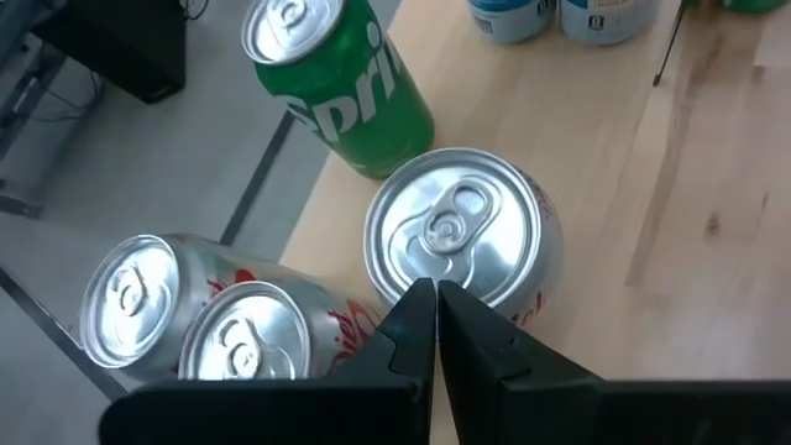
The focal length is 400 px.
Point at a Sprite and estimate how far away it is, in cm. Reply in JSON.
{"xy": [330, 68], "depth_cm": 17.5}
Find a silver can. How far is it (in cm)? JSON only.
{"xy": [462, 224], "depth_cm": 12.6}
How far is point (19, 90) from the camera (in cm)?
203.4
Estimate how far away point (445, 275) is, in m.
0.12
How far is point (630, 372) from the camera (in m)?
0.31
